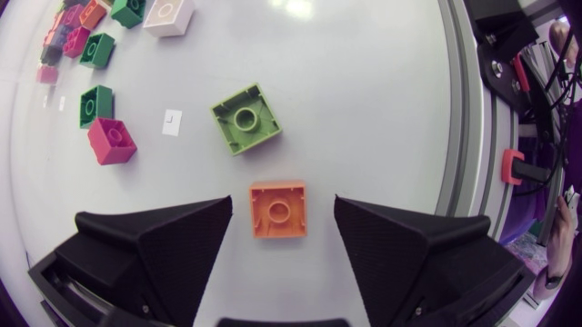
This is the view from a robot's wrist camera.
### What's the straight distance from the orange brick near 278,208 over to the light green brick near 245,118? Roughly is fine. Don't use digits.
Fifty-six millimetres

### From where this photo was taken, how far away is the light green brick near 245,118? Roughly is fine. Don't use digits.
One hundred nineteen millimetres

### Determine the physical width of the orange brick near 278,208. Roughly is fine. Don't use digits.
Thirty millimetres

